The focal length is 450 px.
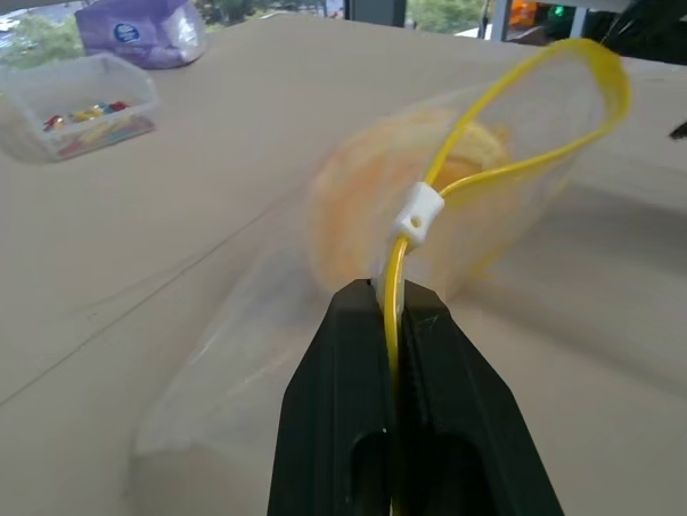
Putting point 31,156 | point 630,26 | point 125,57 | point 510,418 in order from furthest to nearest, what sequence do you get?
point 125,57, point 31,156, point 630,26, point 510,418

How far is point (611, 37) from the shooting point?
165 millimetres

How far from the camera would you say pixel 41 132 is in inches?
12.49

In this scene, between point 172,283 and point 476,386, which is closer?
point 476,386

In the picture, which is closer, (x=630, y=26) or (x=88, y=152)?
(x=630, y=26)

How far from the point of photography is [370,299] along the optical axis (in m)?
0.080

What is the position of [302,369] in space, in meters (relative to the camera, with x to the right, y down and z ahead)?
(-0.006, 0.017, 0.068)

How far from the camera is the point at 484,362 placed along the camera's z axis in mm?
67

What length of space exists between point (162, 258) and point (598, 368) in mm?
201

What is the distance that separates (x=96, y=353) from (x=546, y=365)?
178 mm

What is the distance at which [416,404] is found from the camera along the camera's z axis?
0.062 meters

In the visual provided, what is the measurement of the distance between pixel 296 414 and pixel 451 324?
0.028m

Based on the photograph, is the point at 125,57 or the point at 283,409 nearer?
the point at 283,409

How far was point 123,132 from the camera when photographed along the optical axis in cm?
34.8

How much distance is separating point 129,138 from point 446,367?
360 mm

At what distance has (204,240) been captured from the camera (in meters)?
0.233

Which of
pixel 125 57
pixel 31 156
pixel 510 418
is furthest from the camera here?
pixel 125 57

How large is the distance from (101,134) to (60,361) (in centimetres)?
22.4

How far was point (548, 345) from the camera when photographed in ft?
0.596

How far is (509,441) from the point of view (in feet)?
0.194

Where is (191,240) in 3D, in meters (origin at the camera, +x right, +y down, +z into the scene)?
(-0.080, -0.009, 0.234)

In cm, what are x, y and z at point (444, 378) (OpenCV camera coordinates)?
(1.4, 1.7, 6.4)
